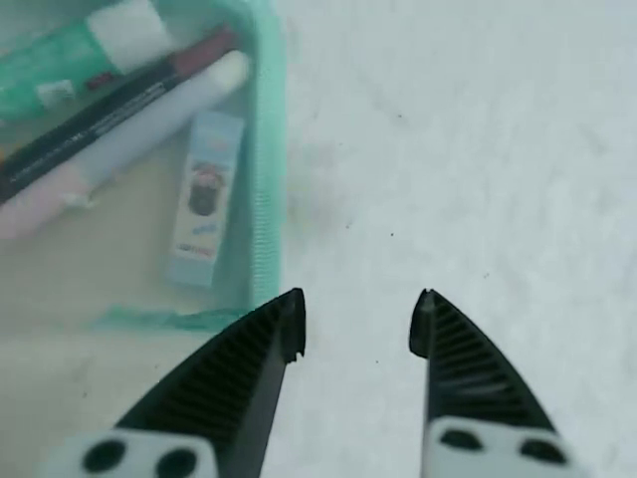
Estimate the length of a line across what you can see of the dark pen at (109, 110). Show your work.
Actual size: about 1.2 cm
Edges: (101, 98), (119, 123)
Size in pixels = sqrt((119 - 101)^2 + (123 - 98)^2) = 31 px
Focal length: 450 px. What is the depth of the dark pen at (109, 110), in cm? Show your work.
Distance from the camera = focal length * actual size / size in pixels = 450 * 1.2 / 31 = 17.4 cm
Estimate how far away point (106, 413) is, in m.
0.18
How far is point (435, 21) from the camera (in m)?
0.19
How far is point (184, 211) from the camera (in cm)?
17.9
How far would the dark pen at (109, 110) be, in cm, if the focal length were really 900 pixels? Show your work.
Distance from the camera = focal length * actual size / size in pixels = 900 * 1.2 / 31 = 34.8 cm
